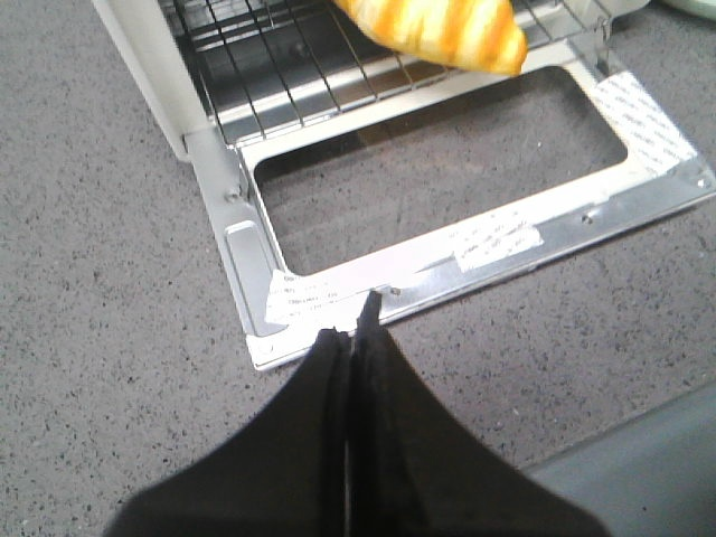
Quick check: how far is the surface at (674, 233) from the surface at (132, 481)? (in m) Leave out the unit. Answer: 0.347
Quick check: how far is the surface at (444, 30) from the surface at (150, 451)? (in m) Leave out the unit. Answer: 0.278
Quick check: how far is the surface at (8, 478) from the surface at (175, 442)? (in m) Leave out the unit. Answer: 0.089
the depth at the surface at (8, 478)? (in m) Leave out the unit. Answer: 0.294
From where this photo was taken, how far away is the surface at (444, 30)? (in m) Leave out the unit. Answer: 0.302
